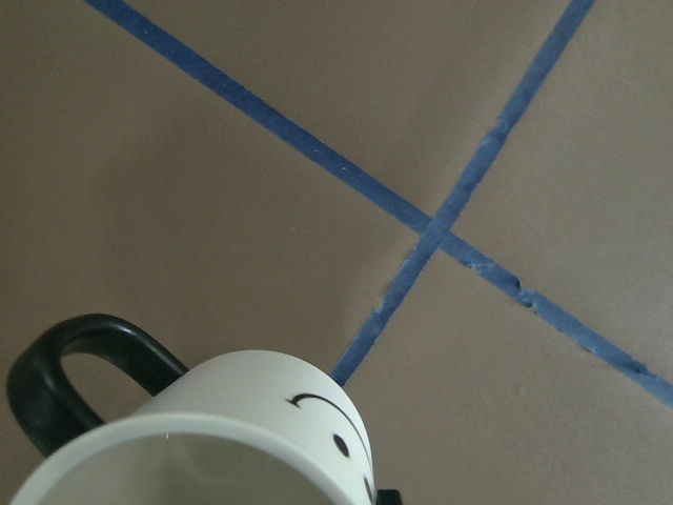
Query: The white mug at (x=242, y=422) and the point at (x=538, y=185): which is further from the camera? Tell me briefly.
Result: the point at (x=538, y=185)
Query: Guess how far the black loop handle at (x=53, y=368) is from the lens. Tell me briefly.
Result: I'd say 12.3 cm.
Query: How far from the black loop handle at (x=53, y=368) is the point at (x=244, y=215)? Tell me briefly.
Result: roughly 11.8 cm
